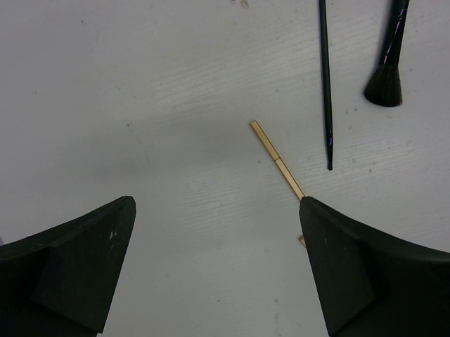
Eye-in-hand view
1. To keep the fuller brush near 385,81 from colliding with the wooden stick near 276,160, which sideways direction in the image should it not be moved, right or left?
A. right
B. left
B.
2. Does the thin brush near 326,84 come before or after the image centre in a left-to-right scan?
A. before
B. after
B.
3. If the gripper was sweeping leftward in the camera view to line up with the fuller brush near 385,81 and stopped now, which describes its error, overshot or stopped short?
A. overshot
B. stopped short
A.
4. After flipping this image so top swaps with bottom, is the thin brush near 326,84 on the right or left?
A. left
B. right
B.
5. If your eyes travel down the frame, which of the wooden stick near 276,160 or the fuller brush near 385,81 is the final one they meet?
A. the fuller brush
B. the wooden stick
B.
